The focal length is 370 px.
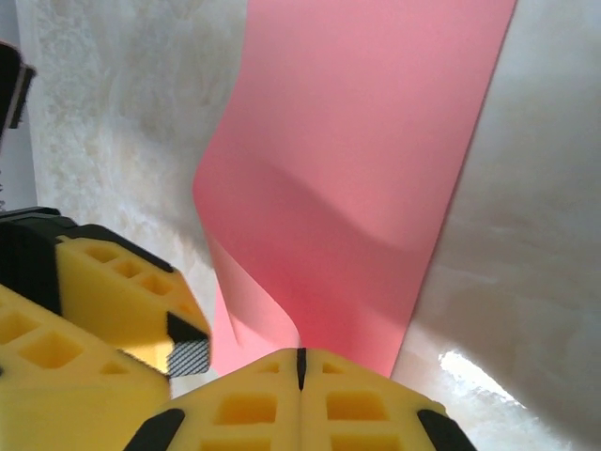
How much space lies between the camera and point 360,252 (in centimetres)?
11.7

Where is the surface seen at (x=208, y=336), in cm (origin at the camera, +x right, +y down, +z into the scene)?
(-2.9, 3.4, 11.6)

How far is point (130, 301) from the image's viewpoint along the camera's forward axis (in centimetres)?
12.0

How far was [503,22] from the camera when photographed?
3.14 inches

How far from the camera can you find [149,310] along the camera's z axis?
0.389 ft

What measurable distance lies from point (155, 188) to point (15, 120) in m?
0.106

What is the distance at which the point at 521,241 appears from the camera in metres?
0.083

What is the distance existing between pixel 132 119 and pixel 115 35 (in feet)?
0.193

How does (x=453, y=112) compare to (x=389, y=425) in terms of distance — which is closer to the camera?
(x=389, y=425)

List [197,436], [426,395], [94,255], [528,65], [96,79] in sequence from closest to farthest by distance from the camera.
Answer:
[197,436], [528,65], [426,395], [94,255], [96,79]

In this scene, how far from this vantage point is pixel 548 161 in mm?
77

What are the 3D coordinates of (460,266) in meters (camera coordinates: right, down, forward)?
(0.041, 0.009, 0.094)

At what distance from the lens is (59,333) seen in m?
0.091

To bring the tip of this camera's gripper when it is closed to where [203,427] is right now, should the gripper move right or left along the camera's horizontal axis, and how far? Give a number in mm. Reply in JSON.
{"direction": "left", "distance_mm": 16}

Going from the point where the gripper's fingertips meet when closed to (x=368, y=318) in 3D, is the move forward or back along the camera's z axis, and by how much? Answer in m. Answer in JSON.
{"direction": "forward", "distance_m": 0.024}

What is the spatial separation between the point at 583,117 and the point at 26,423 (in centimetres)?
12.8

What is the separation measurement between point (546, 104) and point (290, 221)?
3.39 inches

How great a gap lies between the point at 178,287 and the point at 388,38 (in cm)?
10.5

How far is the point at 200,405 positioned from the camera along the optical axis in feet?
0.214

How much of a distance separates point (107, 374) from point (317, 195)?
0.080 m

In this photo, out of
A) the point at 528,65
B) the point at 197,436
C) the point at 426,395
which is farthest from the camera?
the point at 426,395

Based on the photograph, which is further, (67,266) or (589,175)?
(67,266)

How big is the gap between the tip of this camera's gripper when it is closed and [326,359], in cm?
1.3

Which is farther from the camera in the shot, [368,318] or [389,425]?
[368,318]

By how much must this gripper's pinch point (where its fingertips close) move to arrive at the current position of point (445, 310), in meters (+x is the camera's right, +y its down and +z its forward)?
(0.038, -0.014, 0.005)

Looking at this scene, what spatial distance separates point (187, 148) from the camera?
18.9cm

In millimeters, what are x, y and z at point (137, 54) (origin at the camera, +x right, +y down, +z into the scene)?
(-98, -105, 219)
